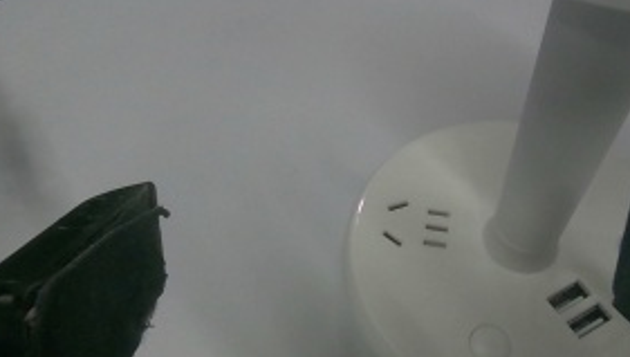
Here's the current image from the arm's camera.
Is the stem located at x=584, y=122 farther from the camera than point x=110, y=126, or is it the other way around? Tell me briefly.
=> Comparing point x=110, y=126 and the stem located at x=584, y=122, the more distant object is point x=110, y=126.
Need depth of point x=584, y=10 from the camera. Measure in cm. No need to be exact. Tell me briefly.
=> The camera is separated from point x=584, y=10 by 9 cm.
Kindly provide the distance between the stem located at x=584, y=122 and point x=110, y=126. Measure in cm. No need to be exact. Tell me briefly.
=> The vector from the stem located at x=584, y=122 to point x=110, y=126 has a length of 23 cm.
